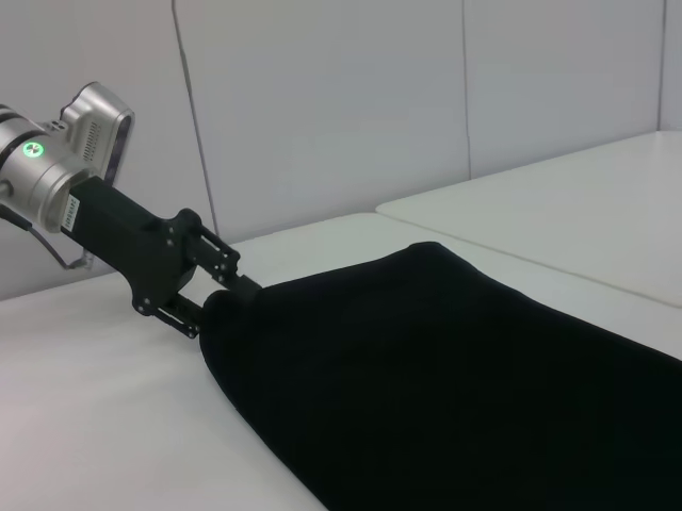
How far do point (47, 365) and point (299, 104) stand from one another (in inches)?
16.59

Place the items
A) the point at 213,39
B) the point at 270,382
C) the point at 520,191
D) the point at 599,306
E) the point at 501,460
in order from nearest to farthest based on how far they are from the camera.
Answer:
the point at 501,460, the point at 270,382, the point at 599,306, the point at 213,39, the point at 520,191

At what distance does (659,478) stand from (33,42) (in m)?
0.640

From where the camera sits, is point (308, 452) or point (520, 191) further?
point (520, 191)

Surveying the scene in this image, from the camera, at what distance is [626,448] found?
12.67 inches

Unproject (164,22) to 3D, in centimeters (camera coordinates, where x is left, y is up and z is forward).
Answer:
(19.1, 24.7, 68.5)

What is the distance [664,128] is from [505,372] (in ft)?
2.761

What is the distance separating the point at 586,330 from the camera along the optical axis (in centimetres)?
44.7

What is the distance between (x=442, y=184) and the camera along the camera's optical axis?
0.914 meters

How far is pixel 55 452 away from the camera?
0.387 meters

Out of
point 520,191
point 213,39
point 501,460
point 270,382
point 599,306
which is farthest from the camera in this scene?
point 520,191

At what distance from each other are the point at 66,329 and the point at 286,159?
1.089ft

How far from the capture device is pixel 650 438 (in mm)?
328

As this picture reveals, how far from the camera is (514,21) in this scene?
2.943ft

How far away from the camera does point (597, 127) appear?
102.4cm

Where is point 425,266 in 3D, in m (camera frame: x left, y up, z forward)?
(-0.072, -0.008, 0.591)

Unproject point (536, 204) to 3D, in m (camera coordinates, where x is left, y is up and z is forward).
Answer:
(-0.225, 0.063, 0.769)

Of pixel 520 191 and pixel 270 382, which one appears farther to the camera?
pixel 520 191

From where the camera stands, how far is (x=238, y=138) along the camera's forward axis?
752mm

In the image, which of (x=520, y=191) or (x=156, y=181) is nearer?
(x=156, y=181)

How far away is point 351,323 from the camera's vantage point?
48.8 centimetres

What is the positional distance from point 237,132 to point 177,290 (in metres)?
0.314

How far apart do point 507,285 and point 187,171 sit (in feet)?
1.271
